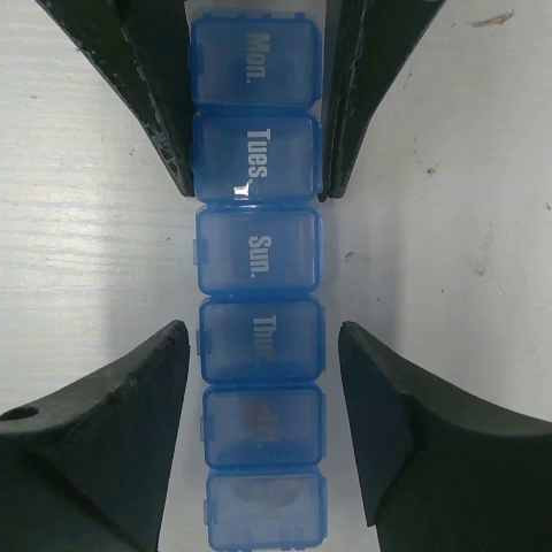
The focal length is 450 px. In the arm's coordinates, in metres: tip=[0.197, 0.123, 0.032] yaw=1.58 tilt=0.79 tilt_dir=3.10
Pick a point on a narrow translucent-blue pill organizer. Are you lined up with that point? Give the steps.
Narrow translucent-blue pill organizer: pixel (252, 426)
Where the gripper would land if lowered straight down: (264, 332)
Gap right in the image ≈ -0.004 m
Gap up in the image ≈ -0.029 m
Image right, in the arm's axes = (cos(yaw), sin(yaw)) = (cos(1.58), sin(1.58)) = (-0.009, 1.000)
Image up, in the arm's axes = (-sin(yaw), cos(yaw)) = (-1.000, -0.009)
Move = gap right × image right + gap up × image up = -0.004 × (-0.009, 1.000) + (-0.029) × (-1.000, -0.009) = (0.029, -0.004) m
Goal = tip + move = (0.197, 0.123) + (0.029, -0.004) = (0.226, 0.119) m
Length of the move = √(0.029² + (-0.004)²) = 0.029 m
Lined up (within 0.02 m)? 0.029 ≥ 0.02, so no
